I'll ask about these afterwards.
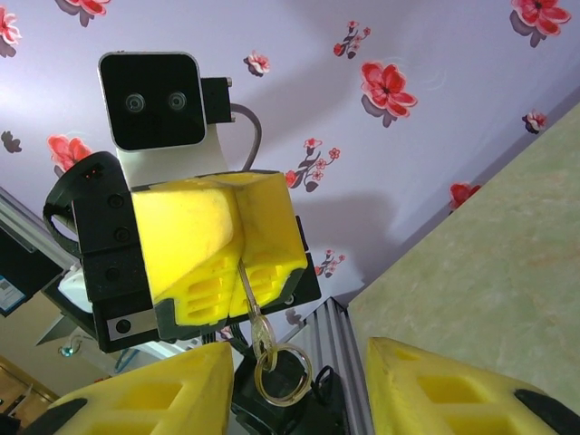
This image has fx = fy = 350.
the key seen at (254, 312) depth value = 9.8 cm
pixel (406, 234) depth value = 69.2 cm
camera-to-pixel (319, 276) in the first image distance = 71.8 cm
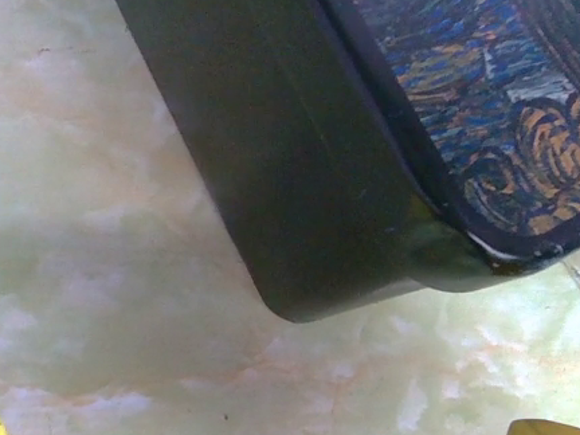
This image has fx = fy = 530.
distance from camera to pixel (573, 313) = 18.1 cm
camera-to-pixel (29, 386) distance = 12.2 cm
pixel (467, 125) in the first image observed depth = 63.7 cm
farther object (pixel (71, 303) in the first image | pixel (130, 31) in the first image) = Pixel (130, 31) in the first image
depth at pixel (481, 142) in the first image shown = 64.4 cm
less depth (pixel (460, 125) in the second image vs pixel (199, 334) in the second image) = Pixel (460, 125) in the second image
